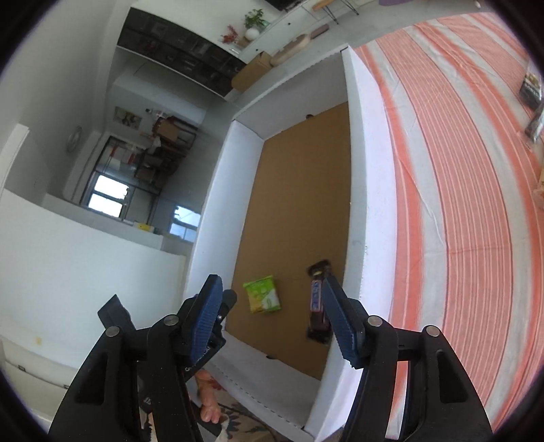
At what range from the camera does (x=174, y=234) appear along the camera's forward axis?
2.65 meters

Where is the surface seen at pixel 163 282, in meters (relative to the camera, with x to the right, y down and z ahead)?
(-1.058, 0.573, 1.857)

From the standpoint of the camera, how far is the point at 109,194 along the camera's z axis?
373.3 cm

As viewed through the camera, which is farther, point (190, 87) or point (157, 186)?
point (157, 186)

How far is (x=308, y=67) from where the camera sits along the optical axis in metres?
0.28

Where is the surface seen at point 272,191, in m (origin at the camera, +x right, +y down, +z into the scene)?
(0.005, -0.065, 0.400)

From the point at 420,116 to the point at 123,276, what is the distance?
2.18m

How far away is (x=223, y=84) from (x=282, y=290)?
132.41 inches

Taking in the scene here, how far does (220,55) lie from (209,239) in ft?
10.01

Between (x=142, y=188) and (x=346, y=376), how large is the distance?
16.896ft

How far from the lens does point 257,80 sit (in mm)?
2271

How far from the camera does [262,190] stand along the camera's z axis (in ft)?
1.40

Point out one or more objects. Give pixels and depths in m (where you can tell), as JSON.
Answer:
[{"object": "orange striped tablecloth", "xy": [459, 204]}, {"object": "box", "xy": [360, 204], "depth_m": 0.131}]

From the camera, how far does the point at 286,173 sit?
1.274 ft

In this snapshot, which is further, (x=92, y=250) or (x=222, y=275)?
(x=92, y=250)

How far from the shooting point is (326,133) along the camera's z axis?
34.8 cm

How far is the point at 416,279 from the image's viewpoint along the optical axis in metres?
0.16

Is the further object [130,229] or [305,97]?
[130,229]
